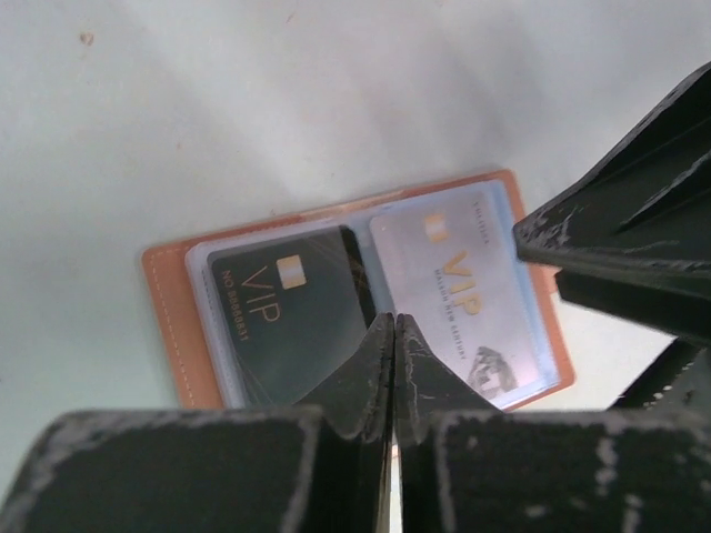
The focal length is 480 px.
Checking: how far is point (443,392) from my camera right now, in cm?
Roughly 8 cm
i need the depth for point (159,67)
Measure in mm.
Roughly 181 mm
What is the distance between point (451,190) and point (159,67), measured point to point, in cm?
Roughly 12 cm
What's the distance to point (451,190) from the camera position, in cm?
Roughly 20 cm
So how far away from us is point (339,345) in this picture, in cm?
Roughly 18 cm
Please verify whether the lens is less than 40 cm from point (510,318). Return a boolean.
True
